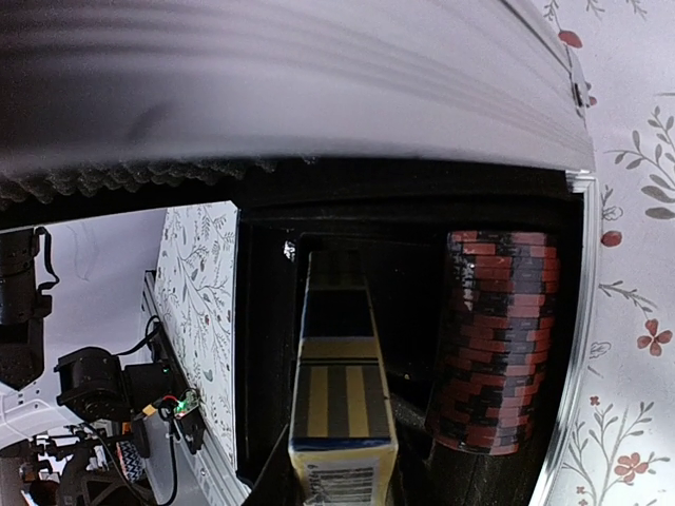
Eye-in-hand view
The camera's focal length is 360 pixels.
the point at (614,218) depth estimate: 101 mm.
range to the point at (40,296): 253 mm.
the point at (315,169) camera depth: 149 mm.
the point at (315,169) distance from the point at (238,415): 181 mm.
lens-to-point at (246,232) distance: 219 mm.
